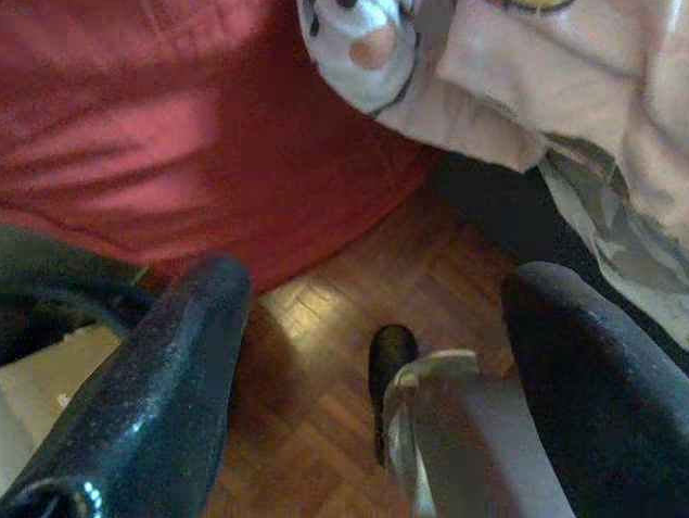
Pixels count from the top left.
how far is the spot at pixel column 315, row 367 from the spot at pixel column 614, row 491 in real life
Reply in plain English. It's about 56.4 centimeters.
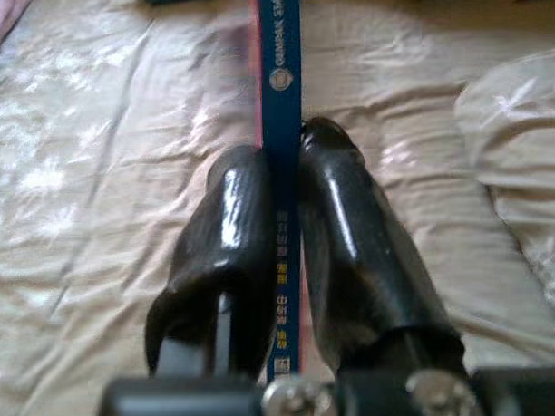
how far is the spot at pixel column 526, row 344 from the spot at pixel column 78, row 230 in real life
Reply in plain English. It's about 53.8 centimeters.
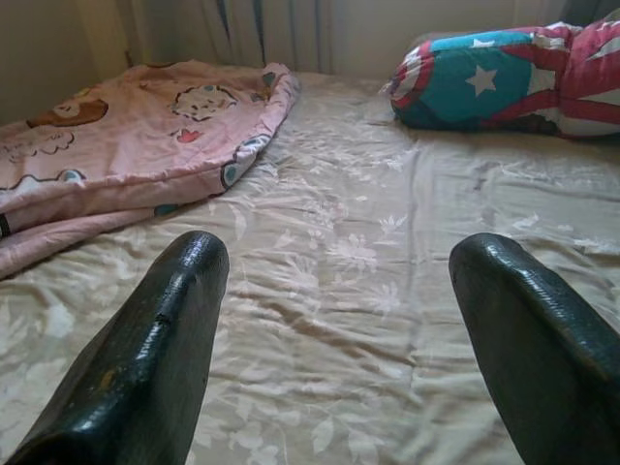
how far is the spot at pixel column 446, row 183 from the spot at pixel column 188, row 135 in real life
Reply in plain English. It's about 57.5 centimeters.
